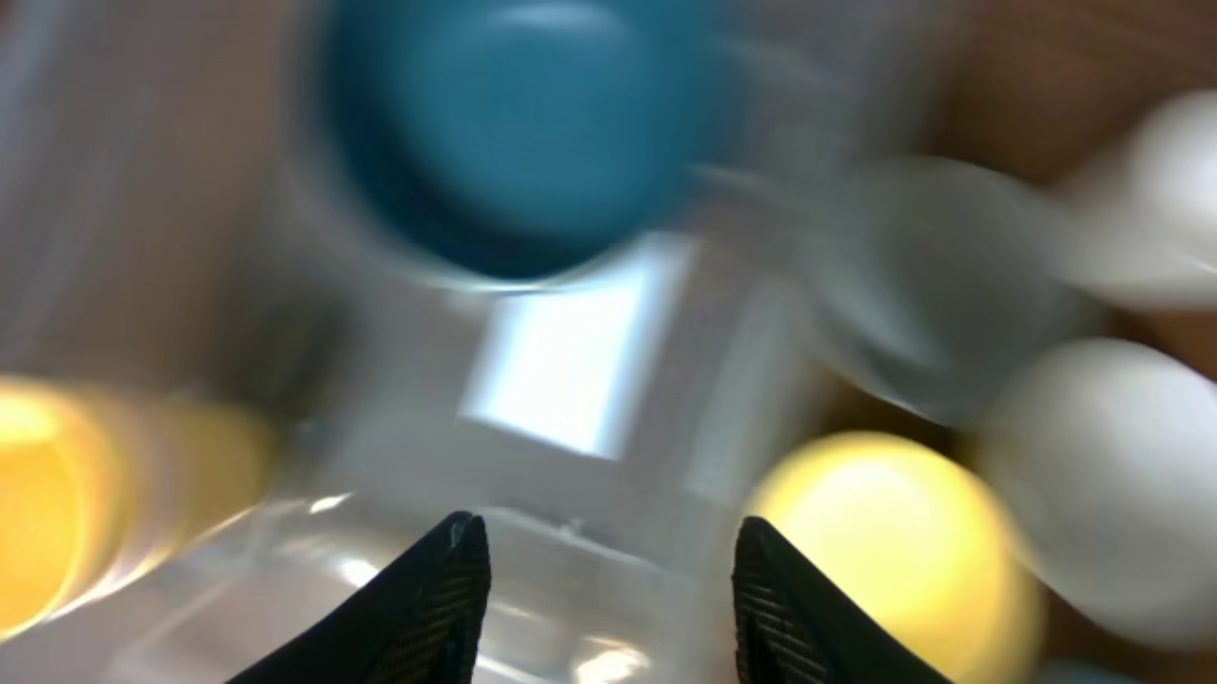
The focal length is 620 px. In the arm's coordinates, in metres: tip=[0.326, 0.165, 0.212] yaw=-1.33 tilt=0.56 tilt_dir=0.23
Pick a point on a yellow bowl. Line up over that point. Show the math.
Yellow bowl: at (888, 515)
Spot straight below the gripper: (602, 463)
Offset right in the image ≈ 0.147 m
Offset up in the image ≈ -0.026 m
Image right, in the arm's axes = (cos(yaw), sin(yaw)) = (cos(-1.33), sin(-1.33)) = (0.238, -0.971)
Image up, in the arm's axes = (-sin(yaw), cos(yaw)) = (0.971, 0.238)
Move = offset right * image right + offset up * image up = 0.147 * (0.238, -0.971) + (-0.026) * (0.971, 0.238) = (0.010, -0.149) m
New position = tip + move = (0.326, 0.165) + (0.010, -0.149) = (0.336, 0.016) m
Distance to move = sqrt(0.010^2 + (-0.149)^2) = 0.149 m
Already lined up (within 0.02 m)? 0.149 >= 0.02, so no
